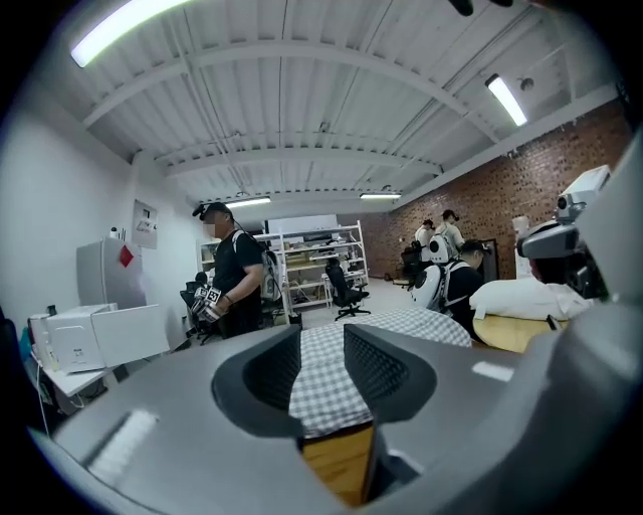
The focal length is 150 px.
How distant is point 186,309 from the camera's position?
1.964m

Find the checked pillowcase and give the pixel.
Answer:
(324,380)

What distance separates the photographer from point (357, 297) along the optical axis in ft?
7.961
